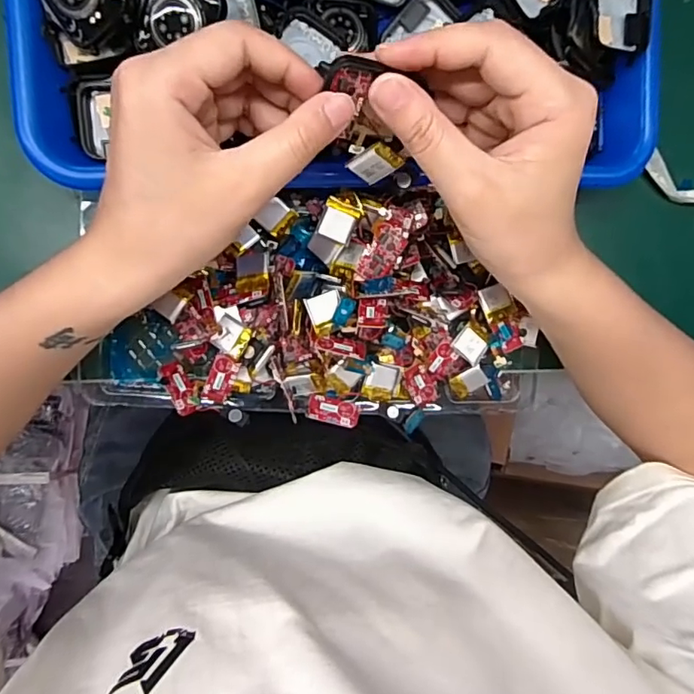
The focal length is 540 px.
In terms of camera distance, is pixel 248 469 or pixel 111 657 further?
pixel 248 469

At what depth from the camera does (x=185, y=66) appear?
0.19m

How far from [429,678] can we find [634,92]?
0.32 metres

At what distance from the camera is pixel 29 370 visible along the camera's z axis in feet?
0.79

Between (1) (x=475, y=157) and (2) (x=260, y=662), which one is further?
(2) (x=260, y=662)

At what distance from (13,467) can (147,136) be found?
2.526ft

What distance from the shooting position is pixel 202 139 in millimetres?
203

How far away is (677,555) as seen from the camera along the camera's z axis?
27.4 cm

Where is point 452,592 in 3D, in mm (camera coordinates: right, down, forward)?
(56, 131, 288)

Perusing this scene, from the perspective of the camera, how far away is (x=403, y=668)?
0.24 m

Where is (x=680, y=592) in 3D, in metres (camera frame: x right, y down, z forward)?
(0.161, 0.118, 0.259)

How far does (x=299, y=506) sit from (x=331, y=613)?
97 mm

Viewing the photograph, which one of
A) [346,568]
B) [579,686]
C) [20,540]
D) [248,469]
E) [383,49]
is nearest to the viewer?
[383,49]

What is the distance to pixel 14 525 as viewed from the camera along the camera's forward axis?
0.79 metres

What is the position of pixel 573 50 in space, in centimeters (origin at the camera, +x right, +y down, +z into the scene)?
(12.1, -15.8, 28.7)

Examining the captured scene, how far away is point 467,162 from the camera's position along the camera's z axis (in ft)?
0.69

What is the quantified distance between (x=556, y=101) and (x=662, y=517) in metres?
0.22

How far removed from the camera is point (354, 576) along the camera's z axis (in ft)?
1.01

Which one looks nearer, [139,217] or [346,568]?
[139,217]

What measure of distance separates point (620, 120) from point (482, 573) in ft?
0.87

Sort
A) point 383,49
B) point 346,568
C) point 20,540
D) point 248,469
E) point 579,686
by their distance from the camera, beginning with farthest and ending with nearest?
point 20,540 → point 248,469 → point 346,568 → point 579,686 → point 383,49

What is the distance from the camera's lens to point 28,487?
79.7 cm

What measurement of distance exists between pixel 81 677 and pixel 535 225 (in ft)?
0.95
